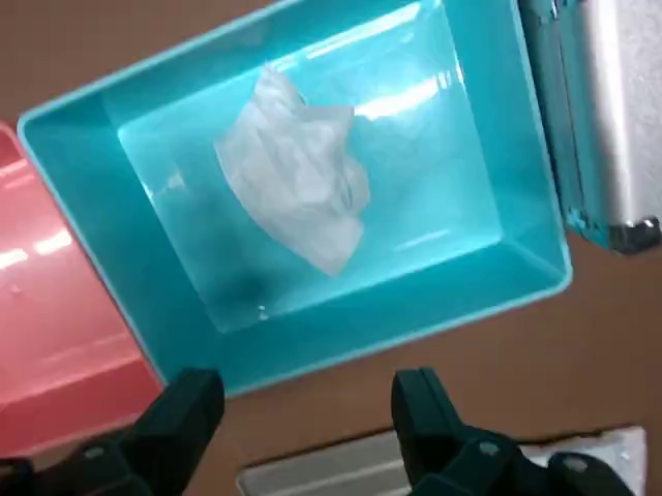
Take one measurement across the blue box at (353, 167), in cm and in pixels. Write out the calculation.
True size: about 32.0 cm
Endpoints: (88, 251), (538, 109)
Apparent size = sqrt((538 - 88)^2 + (251 - 109)^2) = 472 px
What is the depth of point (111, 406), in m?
0.352
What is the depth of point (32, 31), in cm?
32.9
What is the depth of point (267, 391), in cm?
43.3
